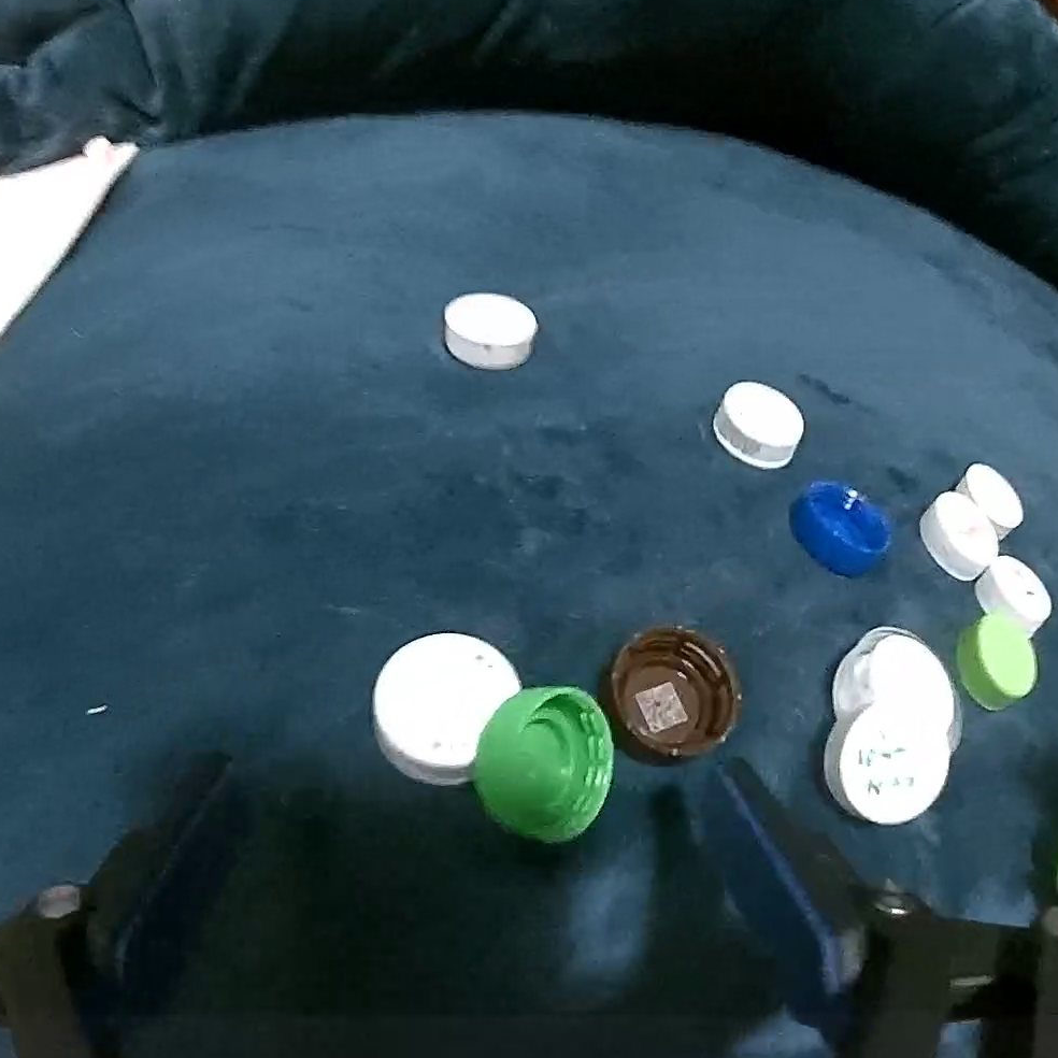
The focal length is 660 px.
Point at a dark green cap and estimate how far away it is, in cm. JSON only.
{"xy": [546, 766], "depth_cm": 11.5}
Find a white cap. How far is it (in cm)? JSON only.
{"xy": [447, 706], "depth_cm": 12.8}
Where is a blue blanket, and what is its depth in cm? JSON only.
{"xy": [270, 518], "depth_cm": 16.0}
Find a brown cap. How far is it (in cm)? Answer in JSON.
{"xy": [675, 696], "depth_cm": 13.7}
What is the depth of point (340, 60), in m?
0.263
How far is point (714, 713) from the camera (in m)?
0.134
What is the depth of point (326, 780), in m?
0.129
